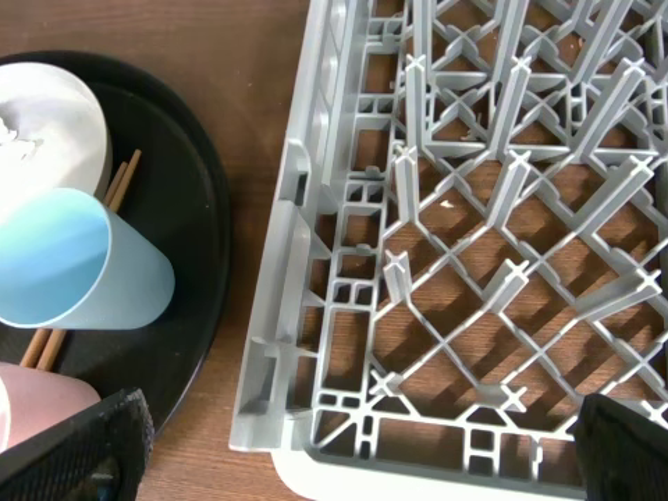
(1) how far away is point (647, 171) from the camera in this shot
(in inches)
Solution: around 7.5in
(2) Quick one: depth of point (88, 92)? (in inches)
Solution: around 13.9in
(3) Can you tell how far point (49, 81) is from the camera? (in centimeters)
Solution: around 37.5cm
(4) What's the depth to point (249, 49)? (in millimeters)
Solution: around 375mm
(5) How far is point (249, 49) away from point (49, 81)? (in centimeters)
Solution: around 16.3cm
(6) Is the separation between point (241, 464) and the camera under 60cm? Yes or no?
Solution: yes
